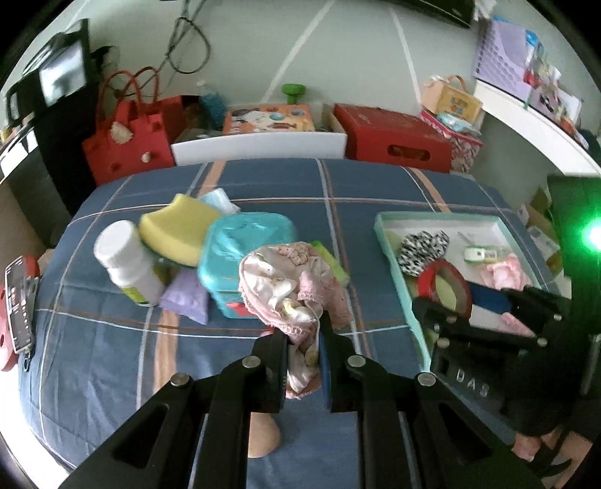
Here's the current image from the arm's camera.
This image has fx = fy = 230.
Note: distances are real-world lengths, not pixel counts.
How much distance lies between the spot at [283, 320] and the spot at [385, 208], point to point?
31.8 centimeters

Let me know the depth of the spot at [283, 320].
10.1 centimeters

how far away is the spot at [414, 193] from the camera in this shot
39.5 centimeters

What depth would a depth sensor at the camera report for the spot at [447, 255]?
29.4 centimeters

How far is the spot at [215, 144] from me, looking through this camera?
44.7 centimeters

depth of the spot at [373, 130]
50.5 centimeters

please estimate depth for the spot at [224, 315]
23.4 centimeters

